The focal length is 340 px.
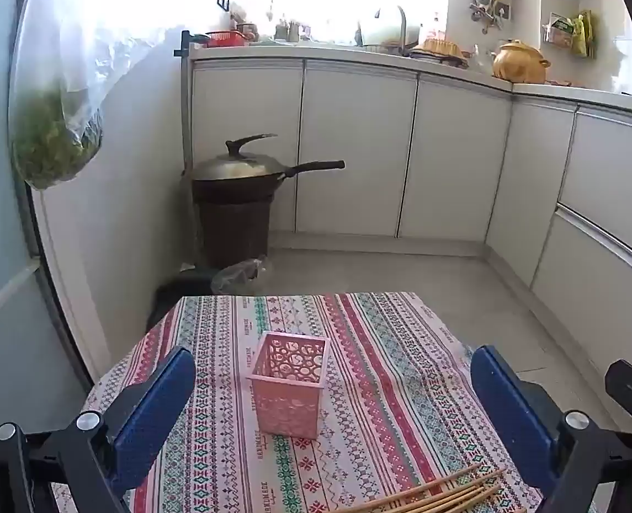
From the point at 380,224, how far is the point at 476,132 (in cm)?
53.5

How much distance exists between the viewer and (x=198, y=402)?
0.391 metres

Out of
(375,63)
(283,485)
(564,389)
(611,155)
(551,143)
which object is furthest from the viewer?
(375,63)

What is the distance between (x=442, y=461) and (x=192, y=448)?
0.289 m

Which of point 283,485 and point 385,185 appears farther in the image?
point 385,185

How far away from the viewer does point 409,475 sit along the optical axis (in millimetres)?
309

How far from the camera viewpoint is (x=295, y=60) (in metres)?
1.036

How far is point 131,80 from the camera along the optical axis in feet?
2.149

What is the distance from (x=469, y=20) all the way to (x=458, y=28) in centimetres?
9.0

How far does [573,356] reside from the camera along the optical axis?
0.783 meters

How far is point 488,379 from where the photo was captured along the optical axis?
0.095 meters

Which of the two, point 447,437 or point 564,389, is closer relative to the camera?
point 447,437

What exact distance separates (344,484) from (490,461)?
0.179 meters

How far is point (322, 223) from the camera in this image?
4.329 feet

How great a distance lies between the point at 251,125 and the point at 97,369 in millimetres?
953

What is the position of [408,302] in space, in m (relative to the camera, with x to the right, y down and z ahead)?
(0.173, 0.087, 0.619)

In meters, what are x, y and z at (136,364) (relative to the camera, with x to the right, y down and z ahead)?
(-0.275, 0.163, 0.446)

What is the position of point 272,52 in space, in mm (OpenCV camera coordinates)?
(-158, -696, 1007)

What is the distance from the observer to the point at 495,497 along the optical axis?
26.6cm

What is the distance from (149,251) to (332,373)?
2.270 ft

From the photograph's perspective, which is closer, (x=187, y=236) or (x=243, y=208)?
(x=243, y=208)

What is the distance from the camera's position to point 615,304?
608 mm

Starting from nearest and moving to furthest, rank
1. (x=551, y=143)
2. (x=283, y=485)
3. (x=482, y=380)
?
1. (x=482, y=380)
2. (x=283, y=485)
3. (x=551, y=143)
